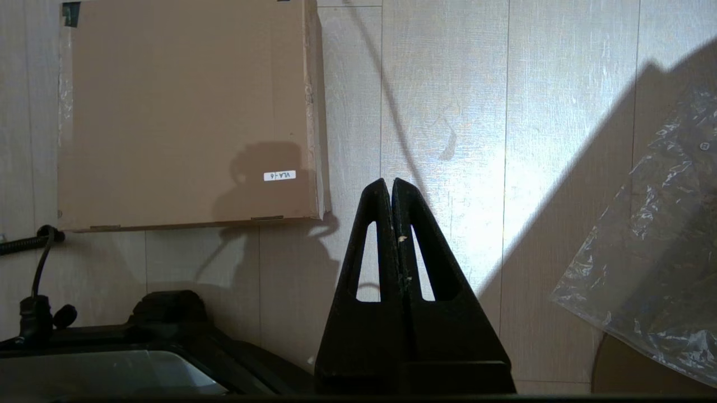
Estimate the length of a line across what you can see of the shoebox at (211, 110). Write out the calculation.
Actual size ≈ 34.0 cm
Edge pixels: (72, 116), (318, 107)
Size in the image = √((318 - 72)² + (116 - 107)²) = 246 px
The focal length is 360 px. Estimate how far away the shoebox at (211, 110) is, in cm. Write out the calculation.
Distance from the camera = focal length · actual size / size in the image = 360 · 34.0 / 246 = 49.8 cm
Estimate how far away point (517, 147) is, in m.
0.66
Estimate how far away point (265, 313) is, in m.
0.65
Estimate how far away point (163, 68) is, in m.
0.50
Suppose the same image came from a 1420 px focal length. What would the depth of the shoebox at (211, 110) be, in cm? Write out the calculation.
Distance from the camera = focal length · actual size / size in the image = 1420 · 34.0 / 246 = 196.3 cm
